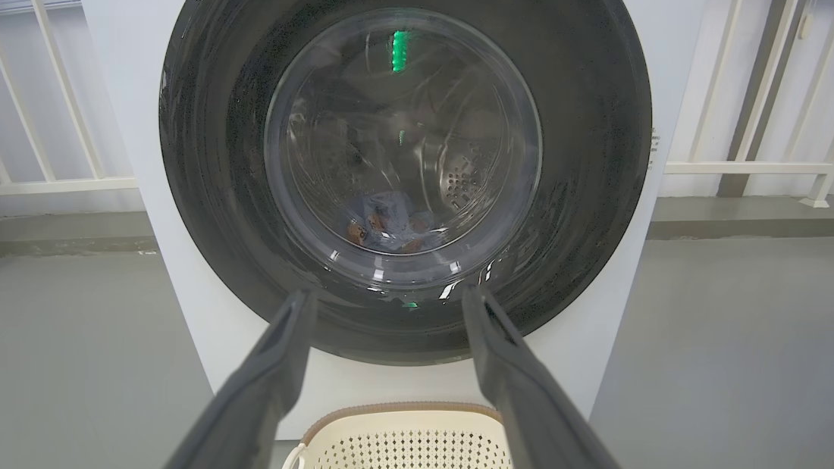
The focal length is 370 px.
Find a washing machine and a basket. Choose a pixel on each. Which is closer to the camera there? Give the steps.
Washing machine: at (398, 123), depth ≈ 40.7 cm
Basket: at (398, 457), depth ≈ 52.0 cm
Comparison: 40.7 < 52.0
Closer: washing machine
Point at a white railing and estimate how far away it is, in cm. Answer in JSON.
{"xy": [98, 182], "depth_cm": 114.3}
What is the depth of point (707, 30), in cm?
104.8
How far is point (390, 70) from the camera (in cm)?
37.5
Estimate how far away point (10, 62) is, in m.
1.00
